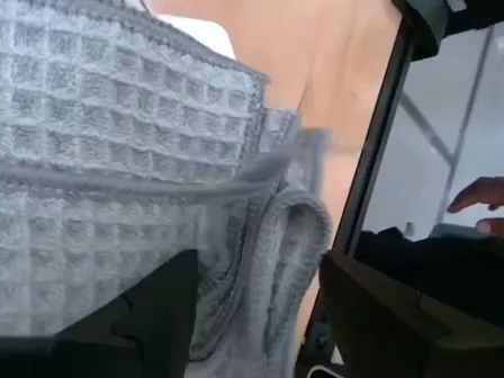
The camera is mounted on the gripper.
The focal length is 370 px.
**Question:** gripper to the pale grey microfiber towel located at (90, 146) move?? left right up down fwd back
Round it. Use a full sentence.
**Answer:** For the jaws to reach the pale grey microfiber towel located at (90, 146), they need to travel 4 centimeters to the left, 4 centimeters up and 1 centimeter back.

